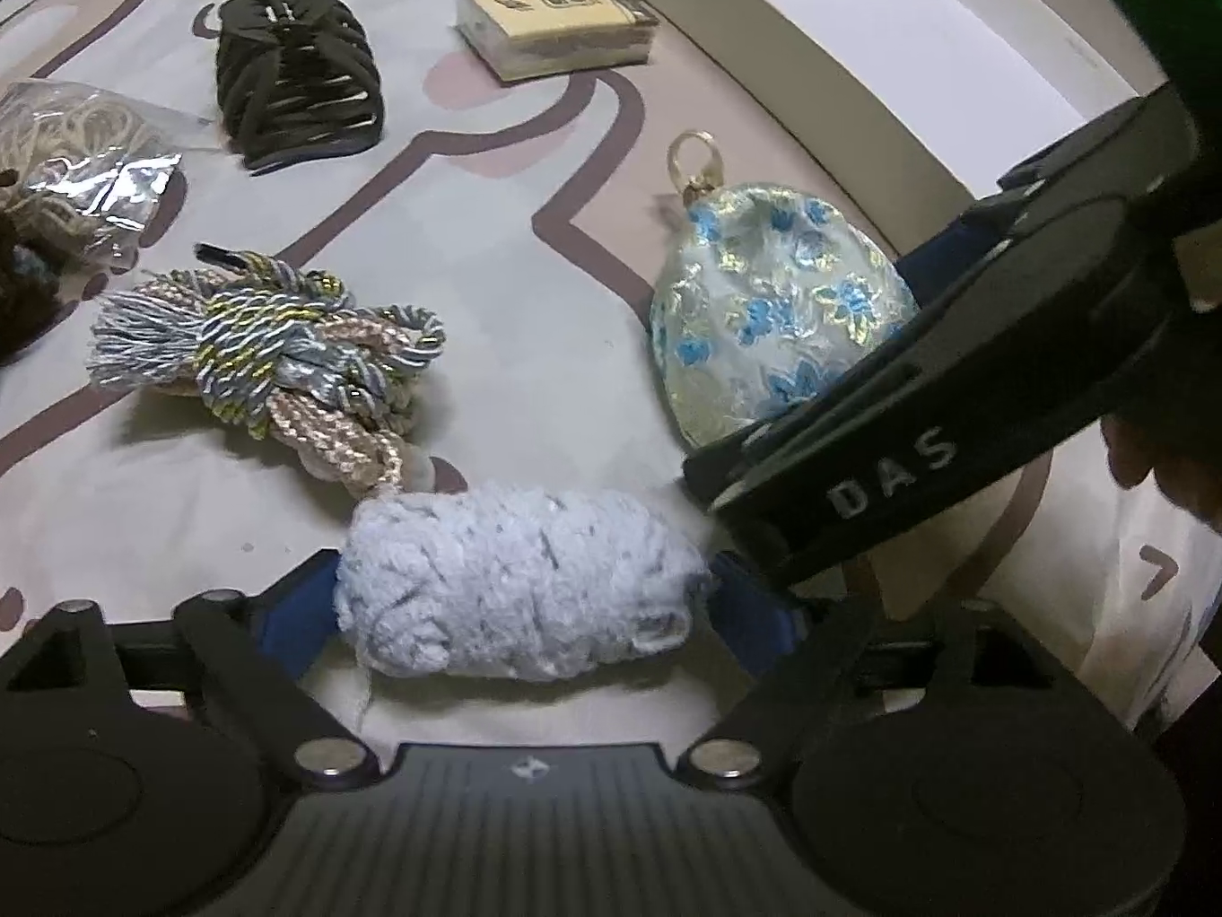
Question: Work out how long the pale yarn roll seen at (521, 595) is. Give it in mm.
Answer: 75 mm

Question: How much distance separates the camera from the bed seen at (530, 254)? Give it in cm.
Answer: 21.2 cm

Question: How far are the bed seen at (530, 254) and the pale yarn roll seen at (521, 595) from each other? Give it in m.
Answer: 0.123 m

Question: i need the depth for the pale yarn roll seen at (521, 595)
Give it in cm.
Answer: 12.3 cm

